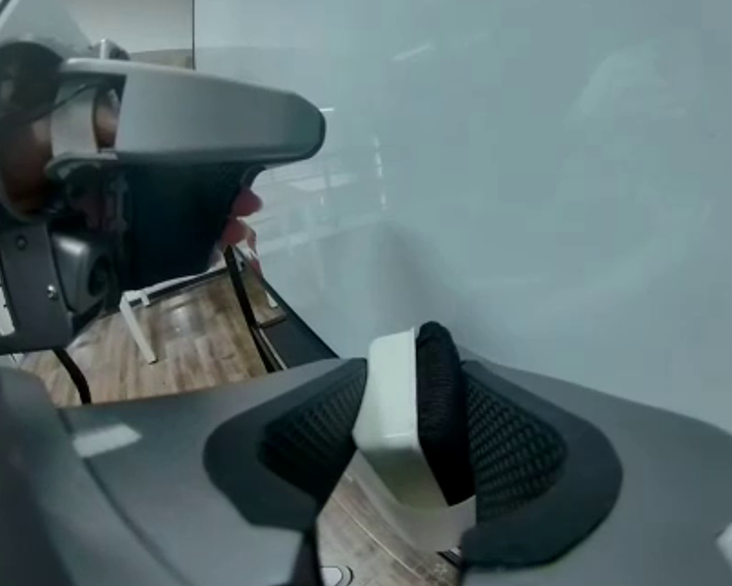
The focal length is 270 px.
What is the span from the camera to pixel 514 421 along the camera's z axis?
7.4 centimetres

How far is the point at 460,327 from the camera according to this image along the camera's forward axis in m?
0.14

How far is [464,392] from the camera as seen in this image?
0.338 ft

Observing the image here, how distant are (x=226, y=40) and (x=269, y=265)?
1.190ft

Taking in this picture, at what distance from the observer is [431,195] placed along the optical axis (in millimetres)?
115

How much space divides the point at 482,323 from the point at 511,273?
0.03m

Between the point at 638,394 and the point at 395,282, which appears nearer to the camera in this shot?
the point at 638,394

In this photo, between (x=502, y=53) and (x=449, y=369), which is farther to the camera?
(x=449, y=369)

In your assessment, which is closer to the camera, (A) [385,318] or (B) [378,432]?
(B) [378,432]

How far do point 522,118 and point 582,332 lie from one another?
8.1 cm

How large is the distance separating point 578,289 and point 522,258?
24mm

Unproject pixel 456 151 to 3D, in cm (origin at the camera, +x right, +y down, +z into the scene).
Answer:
(3.5, -5.5, 9.4)

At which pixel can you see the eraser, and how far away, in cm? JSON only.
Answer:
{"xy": [407, 418], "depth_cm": 10.2}

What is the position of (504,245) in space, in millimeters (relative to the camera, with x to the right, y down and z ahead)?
(53, -17, 97)

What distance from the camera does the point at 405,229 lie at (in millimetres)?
141

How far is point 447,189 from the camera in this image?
4.19 inches

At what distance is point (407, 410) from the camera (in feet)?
0.34

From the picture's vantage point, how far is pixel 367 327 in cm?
23.1
